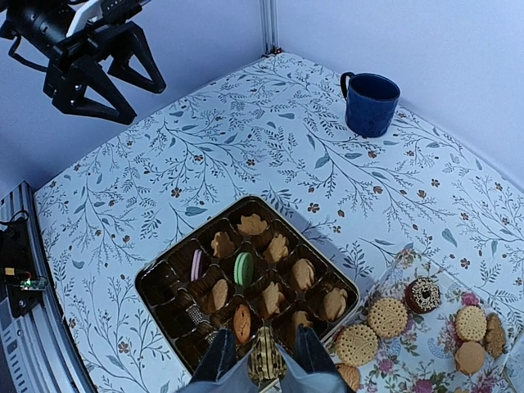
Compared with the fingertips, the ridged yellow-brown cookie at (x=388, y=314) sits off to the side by 14.0 cm to the right.
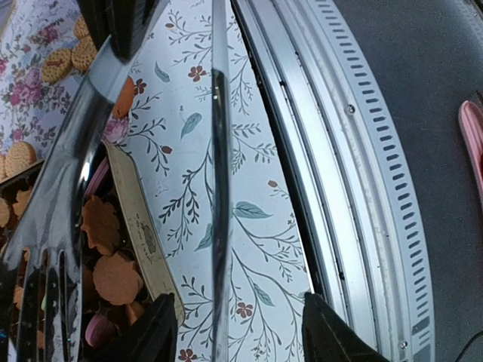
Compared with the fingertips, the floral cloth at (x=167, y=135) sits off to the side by 7.0 cm to the left.
